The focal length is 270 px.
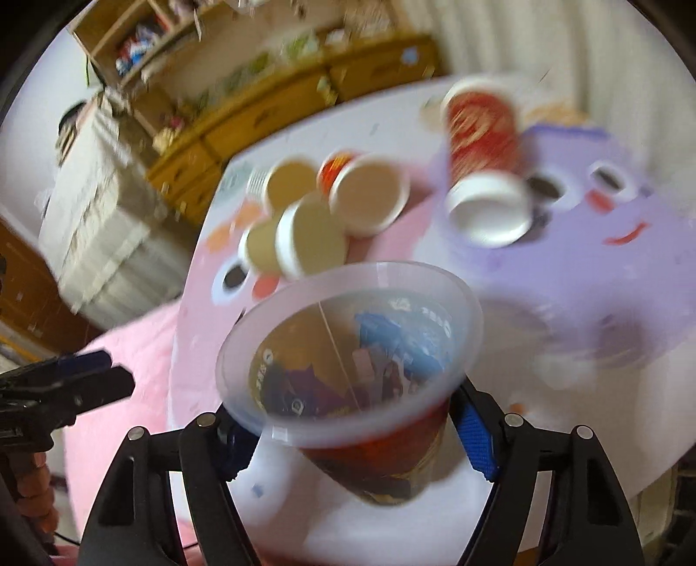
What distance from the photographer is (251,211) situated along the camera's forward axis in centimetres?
34.3

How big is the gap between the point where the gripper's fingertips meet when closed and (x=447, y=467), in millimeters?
88

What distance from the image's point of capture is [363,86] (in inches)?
28.80

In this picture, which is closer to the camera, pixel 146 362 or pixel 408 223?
pixel 408 223

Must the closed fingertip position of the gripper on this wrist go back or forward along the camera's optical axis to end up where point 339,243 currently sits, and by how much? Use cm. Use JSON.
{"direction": "forward", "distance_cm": 8.7}

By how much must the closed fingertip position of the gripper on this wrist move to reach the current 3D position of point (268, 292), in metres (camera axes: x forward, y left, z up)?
(0.122, 0.088, 0.041)

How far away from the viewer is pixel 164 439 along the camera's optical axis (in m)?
0.063

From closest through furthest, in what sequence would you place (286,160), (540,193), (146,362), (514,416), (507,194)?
(514,416) < (507,194) < (540,193) < (286,160) < (146,362)

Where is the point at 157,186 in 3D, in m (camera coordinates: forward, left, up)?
(0.973, 1.002, 0.555)

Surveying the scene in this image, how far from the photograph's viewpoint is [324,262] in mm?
208

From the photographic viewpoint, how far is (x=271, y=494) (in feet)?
0.517

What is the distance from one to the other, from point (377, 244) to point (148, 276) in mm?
1843

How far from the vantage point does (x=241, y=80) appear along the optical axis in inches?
42.30

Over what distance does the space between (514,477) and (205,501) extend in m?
0.075

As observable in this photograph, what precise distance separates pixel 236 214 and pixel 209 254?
0.073 m

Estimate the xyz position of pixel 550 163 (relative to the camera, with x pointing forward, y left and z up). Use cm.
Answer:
(20.8, -21.1, 14.7)

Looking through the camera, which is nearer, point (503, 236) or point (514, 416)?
point (514, 416)

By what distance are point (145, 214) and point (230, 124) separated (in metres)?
0.733

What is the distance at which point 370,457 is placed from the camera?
0.074 metres

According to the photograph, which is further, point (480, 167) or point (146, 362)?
point (146, 362)

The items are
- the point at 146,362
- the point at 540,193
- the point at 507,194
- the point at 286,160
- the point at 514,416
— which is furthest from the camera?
the point at 146,362

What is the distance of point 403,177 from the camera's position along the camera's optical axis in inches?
8.74

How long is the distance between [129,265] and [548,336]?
1986mm

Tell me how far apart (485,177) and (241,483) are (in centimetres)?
30.7

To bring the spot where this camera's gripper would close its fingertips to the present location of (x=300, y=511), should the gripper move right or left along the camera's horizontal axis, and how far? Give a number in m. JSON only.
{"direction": "left", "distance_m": 0.043}

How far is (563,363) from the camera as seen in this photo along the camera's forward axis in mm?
136

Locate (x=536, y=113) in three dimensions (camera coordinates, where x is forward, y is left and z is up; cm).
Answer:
(25.5, -26.1, 26.9)
